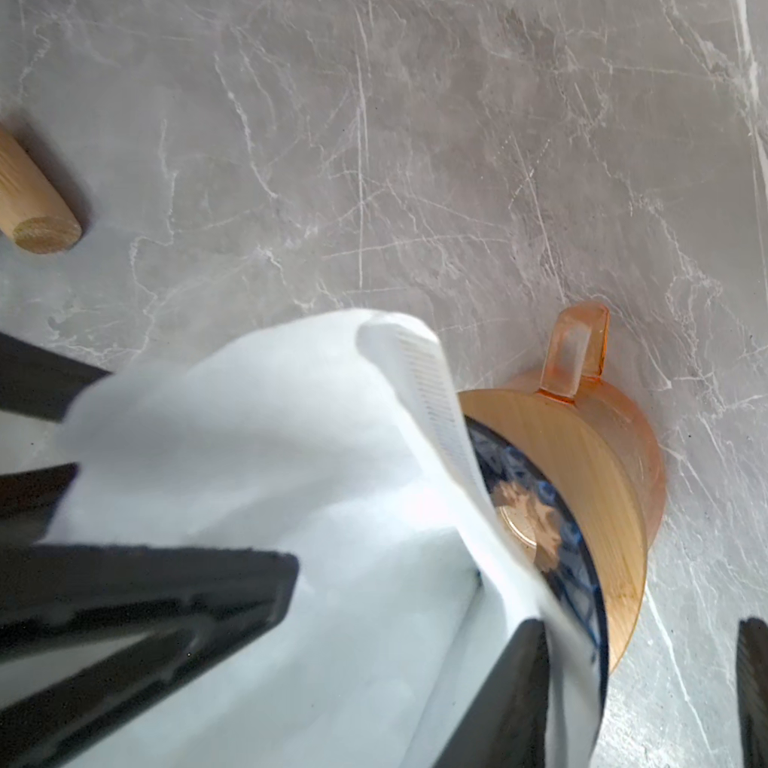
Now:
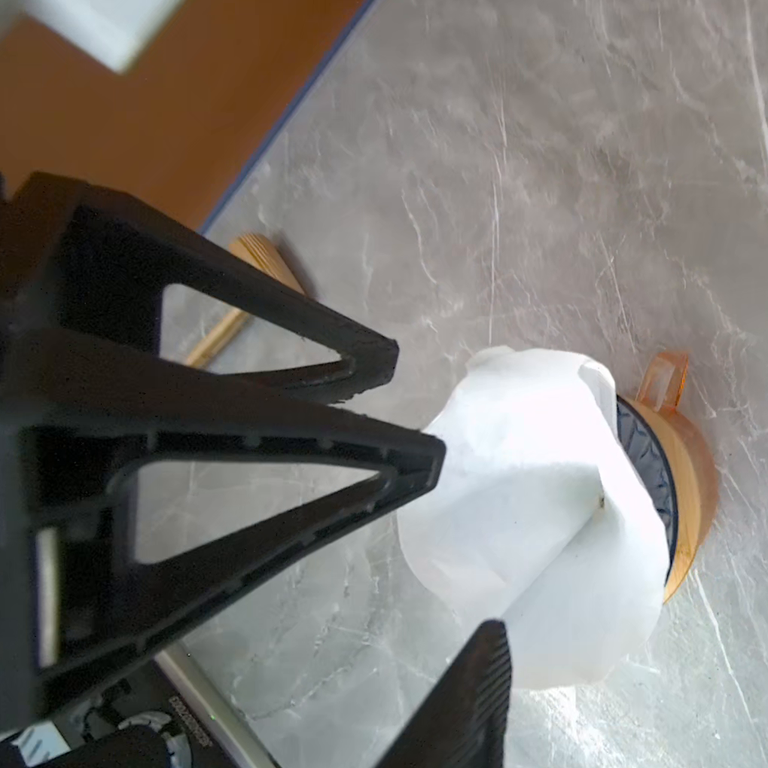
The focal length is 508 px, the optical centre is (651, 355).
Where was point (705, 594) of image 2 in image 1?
[656, 609]
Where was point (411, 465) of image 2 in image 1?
moved
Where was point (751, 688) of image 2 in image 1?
[710, 715]
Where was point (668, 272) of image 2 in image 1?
[609, 193]
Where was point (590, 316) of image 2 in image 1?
[502, 251]
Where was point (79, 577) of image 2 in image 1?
moved
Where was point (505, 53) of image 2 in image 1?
out of view
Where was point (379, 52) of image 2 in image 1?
out of view
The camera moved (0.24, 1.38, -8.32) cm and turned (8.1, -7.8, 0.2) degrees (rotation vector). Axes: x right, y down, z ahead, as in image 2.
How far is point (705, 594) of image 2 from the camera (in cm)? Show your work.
In image 1: (656, 609)
Lens distortion: small, but non-square pixels can throw off triangulation
Depth ≈ 31.4 cm
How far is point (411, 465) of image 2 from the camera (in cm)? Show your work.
In image 1: it moved, so can't triangulate
Depth ≈ 13.2 cm
